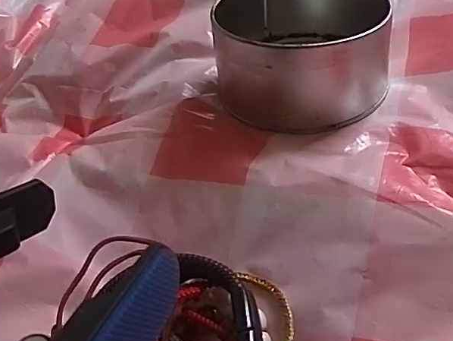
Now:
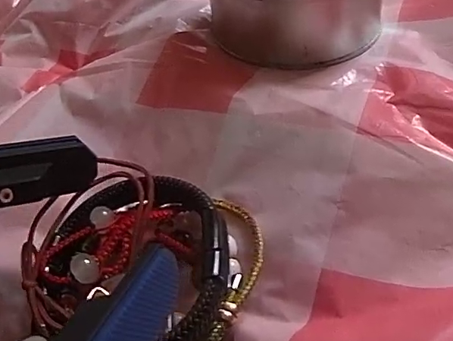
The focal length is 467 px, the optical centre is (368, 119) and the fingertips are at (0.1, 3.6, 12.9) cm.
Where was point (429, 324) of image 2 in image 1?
out of view
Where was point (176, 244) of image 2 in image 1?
[204, 321]
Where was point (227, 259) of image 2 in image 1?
[260, 336]
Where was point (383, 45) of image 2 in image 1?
[393, 102]
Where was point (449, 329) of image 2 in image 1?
out of view
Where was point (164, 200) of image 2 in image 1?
[188, 277]
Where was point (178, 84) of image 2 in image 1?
[191, 155]
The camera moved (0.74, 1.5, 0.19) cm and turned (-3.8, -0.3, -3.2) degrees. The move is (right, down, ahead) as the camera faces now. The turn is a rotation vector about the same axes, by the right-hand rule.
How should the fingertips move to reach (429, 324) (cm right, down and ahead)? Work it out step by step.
In image 1: out of view, so can't triangulate
Estimated depth ≈ 13.8 cm
Right of the camera ≈ 2.0 cm
Down from the camera ≈ 6.5 cm
From the fingertips = (right, down, depth) − fingertips = (2.0, 6.5, 13.8) − (0.1, 3.6, 12.9) = (1.9, 2.9, 0.9) cm
Between the fingers? no
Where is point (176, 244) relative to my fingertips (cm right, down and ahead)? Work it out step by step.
In image 1: (204, 321)
Lens distortion: too large to triangulate
Estimated depth ≈ 15.4 cm
Right of the camera ≈ -6.9 cm
Down from the camera ≈ 4.5 cm
From the fingertips = (right, down, depth) − fingertips = (-6.9, 4.5, 15.4) − (0.1, 3.6, 12.9) = (-7.0, 0.9, 2.5) cm
Between the fingers? no
